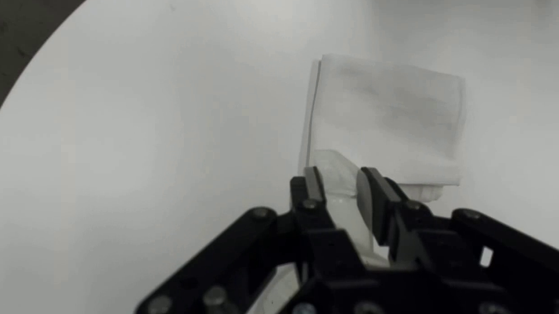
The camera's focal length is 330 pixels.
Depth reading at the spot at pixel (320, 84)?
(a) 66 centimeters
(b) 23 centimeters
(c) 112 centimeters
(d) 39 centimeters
d
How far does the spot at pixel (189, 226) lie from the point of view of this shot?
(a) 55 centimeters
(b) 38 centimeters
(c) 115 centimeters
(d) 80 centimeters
b
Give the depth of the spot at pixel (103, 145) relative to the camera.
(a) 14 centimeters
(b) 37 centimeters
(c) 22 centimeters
b
